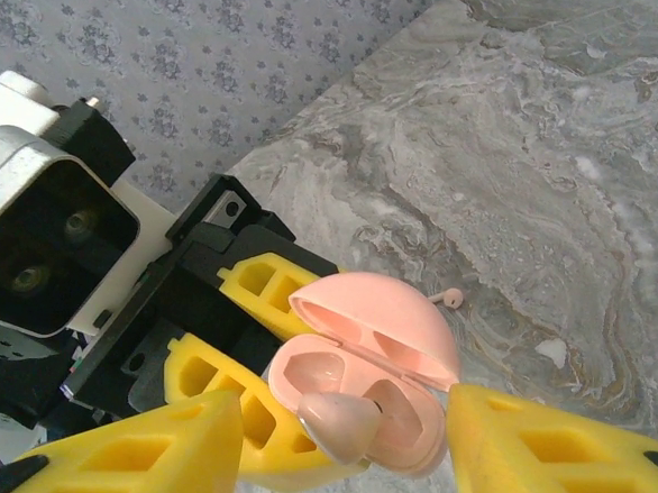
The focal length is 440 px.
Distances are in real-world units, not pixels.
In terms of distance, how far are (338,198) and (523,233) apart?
21.6 centimetres

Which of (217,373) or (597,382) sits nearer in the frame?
(217,373)

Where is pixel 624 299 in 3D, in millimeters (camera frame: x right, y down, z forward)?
(205, 37, 297)

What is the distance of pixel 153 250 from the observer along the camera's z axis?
0.17 meters

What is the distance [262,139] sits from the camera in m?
0.75

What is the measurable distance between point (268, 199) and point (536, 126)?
327mm

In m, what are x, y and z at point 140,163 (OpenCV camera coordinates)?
(-0.285, -0.126, 0.667)

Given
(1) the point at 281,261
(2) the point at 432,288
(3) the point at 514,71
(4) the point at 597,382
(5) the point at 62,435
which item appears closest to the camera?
(1) the point at 281,261

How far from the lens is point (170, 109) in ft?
2.14

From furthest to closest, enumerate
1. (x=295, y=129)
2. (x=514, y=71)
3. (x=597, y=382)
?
(x=295, y=129), (x=514, y=71), (x=597, y=382)

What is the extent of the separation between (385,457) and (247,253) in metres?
0.08

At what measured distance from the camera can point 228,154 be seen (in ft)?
2.39

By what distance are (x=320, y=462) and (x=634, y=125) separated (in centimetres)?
42.2

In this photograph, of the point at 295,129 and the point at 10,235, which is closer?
the point at 10,235

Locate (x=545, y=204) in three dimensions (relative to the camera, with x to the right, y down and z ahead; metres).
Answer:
(0.188, -0.036, 0.376)

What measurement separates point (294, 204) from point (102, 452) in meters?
0.48

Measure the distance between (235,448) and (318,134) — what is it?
0.57m

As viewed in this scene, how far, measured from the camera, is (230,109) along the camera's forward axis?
0.70 meters

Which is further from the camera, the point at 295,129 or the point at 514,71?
the point at 295,129

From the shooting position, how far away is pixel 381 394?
0.11 meters

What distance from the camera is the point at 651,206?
0.33 meters

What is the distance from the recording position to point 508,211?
1.279 feet

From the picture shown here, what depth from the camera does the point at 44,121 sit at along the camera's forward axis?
0.406 ft
